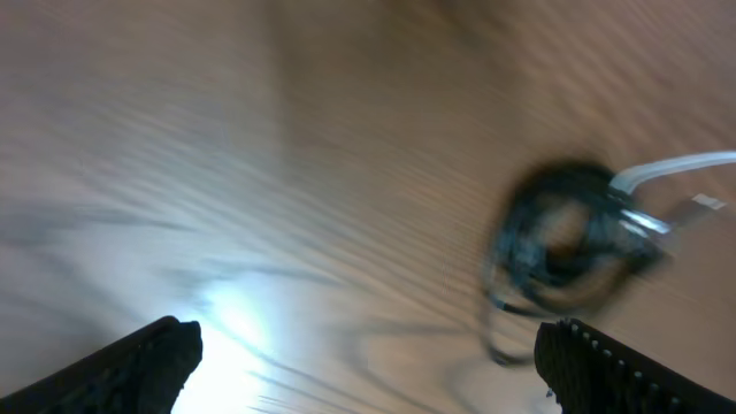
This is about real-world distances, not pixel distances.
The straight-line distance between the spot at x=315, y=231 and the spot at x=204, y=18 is 13.9 centimetres.
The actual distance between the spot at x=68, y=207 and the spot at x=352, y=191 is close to 16.4 centimetres.
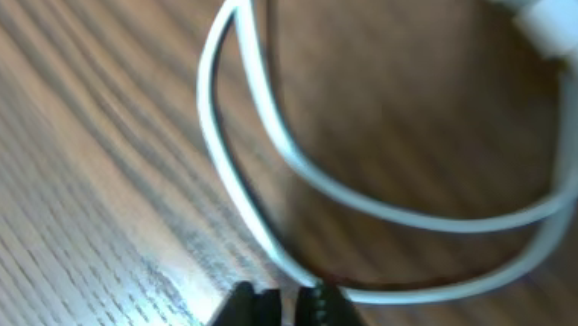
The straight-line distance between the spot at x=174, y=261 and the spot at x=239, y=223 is 2.0 centimetres.
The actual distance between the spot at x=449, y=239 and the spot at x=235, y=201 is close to 5.6 centimetres.
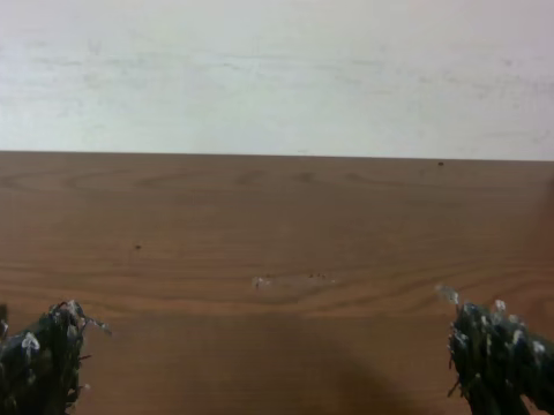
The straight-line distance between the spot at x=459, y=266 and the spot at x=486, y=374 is 35.4 centimetres.
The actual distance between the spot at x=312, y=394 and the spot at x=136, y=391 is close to 12.3 centimetres.
